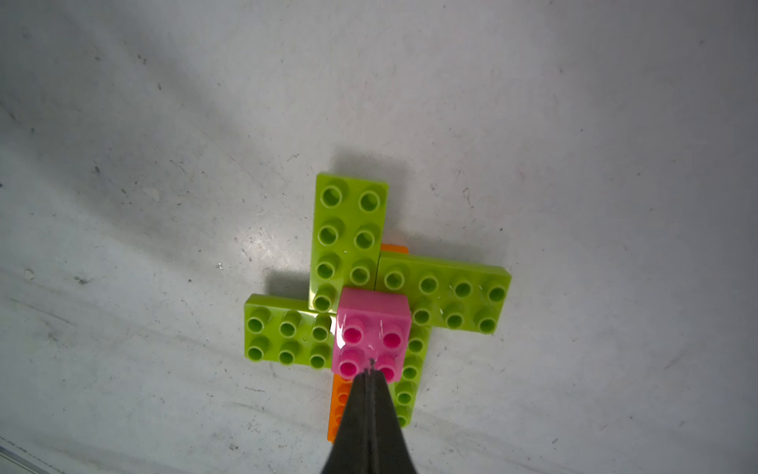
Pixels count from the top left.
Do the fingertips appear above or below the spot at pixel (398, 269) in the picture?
In the picture, the fingertips are below the spot at pixel (398, 269).
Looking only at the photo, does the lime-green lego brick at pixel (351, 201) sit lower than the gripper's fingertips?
No.
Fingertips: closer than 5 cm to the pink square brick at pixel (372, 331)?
yes
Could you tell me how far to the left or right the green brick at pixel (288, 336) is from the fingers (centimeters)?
Estimate: 4.2 cm to the left.
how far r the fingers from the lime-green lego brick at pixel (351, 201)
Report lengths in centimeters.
About 6.8 cm.
